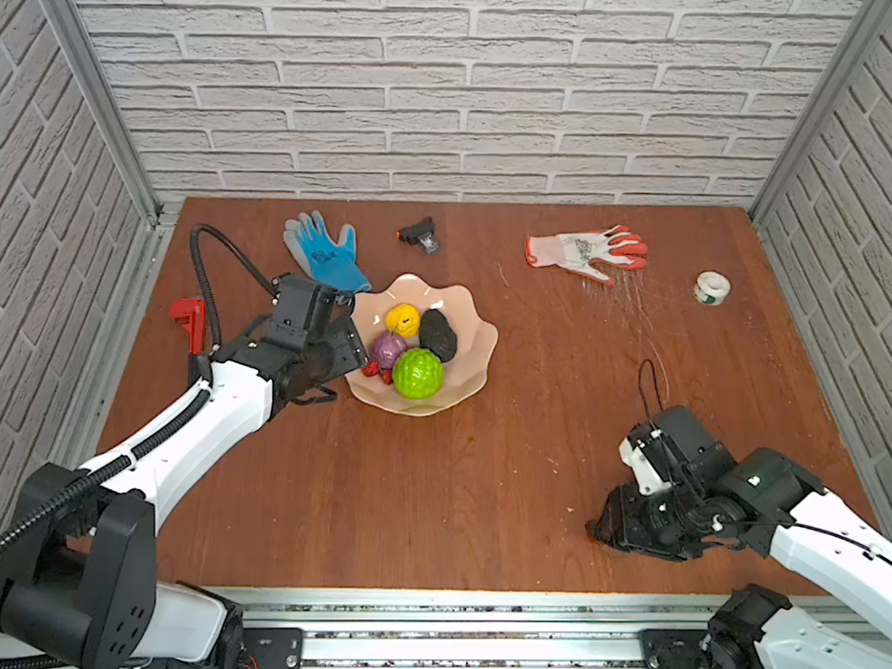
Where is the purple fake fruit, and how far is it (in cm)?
(388, 346), 98.1 cm
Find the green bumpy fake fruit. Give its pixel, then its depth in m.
(419, 373), 0.923 m
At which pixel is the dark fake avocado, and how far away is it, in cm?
(436, 336), 98.8 cm
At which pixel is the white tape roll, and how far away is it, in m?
(709, 288), 1.106 m
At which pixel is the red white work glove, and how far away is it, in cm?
(587, 252), 118.1 cm
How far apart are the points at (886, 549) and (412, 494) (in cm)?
55.0
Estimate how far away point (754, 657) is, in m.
0.65
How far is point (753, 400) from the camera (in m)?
0.99
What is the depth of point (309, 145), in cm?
117.4
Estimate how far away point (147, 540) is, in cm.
43.7
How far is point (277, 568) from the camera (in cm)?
82.7
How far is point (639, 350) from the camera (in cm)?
105.2
